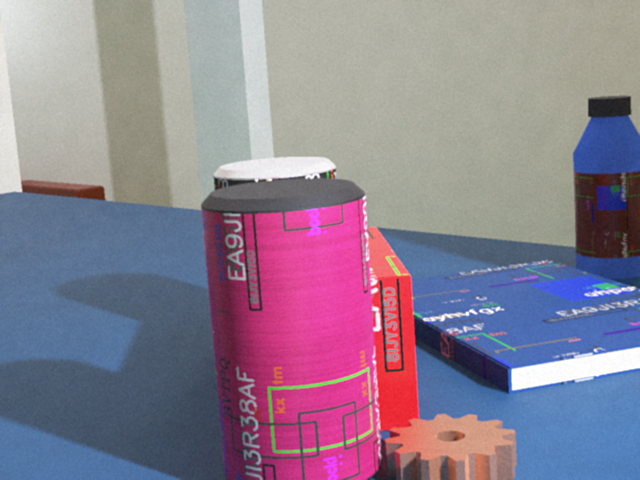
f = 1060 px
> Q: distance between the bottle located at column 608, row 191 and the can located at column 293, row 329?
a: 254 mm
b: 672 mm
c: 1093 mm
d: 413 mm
d
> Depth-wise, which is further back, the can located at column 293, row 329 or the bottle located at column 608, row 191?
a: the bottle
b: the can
a
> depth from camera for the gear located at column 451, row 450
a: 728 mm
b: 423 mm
b
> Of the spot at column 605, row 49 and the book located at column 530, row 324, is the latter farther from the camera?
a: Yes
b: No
b
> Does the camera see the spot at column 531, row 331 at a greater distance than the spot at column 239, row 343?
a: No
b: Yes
b
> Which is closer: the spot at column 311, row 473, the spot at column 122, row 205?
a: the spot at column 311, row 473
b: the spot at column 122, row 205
a
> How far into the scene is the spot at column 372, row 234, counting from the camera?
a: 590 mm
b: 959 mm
a
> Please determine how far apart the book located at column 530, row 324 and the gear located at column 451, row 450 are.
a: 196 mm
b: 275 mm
a
